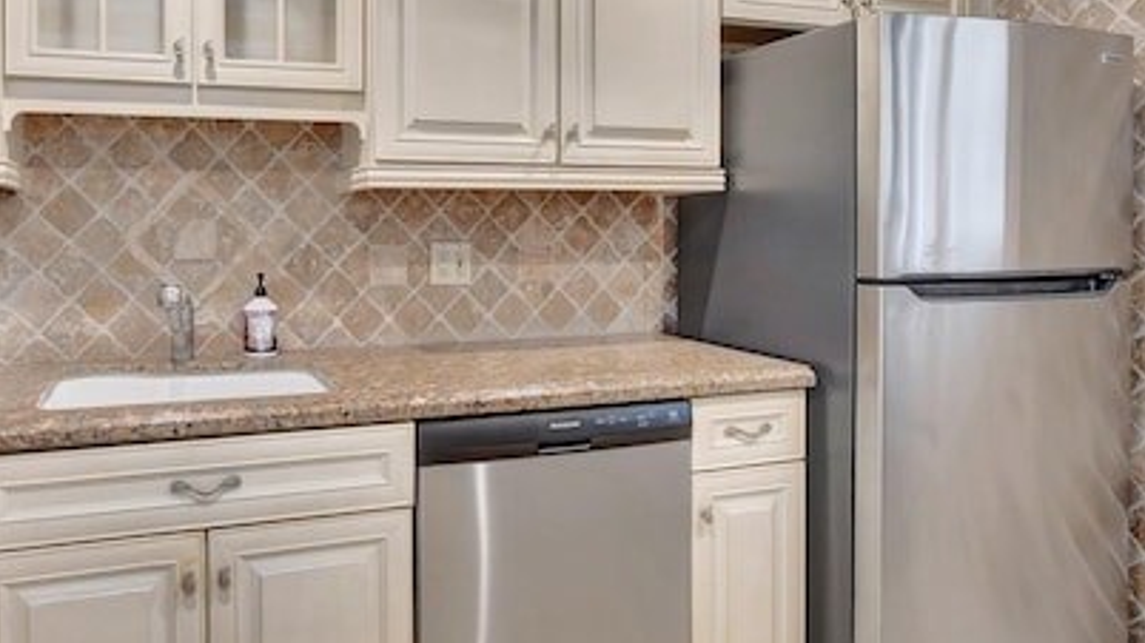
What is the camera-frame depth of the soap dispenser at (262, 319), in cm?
209.6
